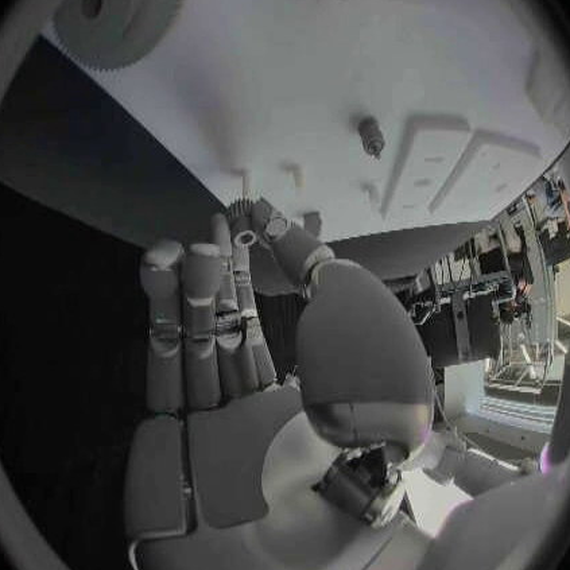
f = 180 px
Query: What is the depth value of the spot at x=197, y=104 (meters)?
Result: 0.073
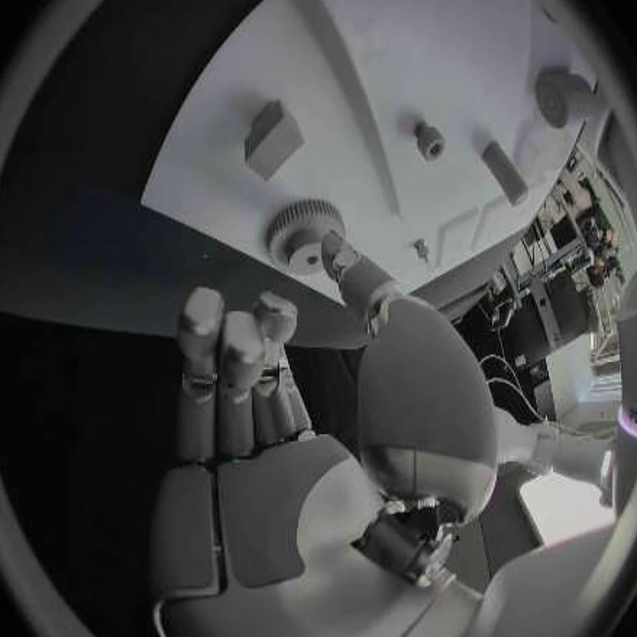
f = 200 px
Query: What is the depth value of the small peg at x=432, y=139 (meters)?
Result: 0.069
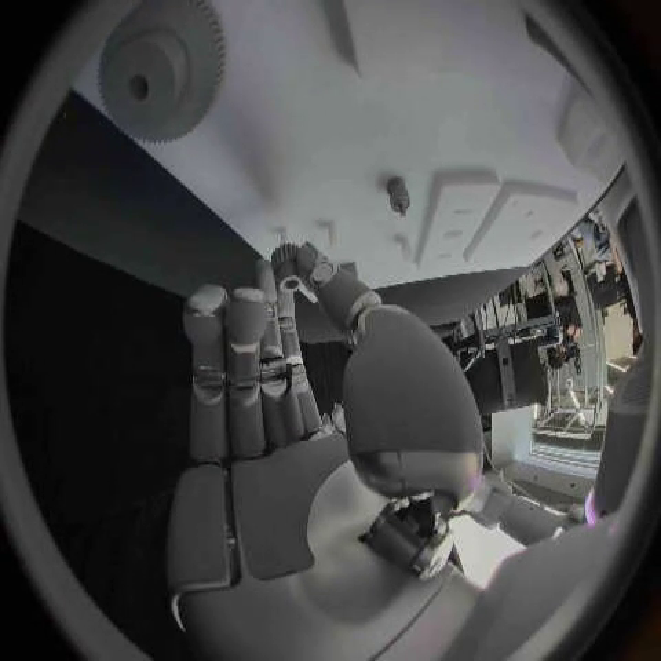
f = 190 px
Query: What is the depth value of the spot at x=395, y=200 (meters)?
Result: 0.103
